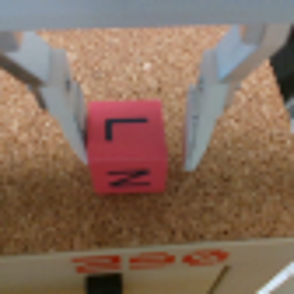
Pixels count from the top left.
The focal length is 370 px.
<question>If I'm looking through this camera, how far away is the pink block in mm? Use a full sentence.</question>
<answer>From the viewpoint of this photo, the pink block is 177 millimeters away.</answer>
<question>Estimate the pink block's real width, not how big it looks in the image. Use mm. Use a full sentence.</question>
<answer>The true width of the pink block is 37 millimeters.</answer>
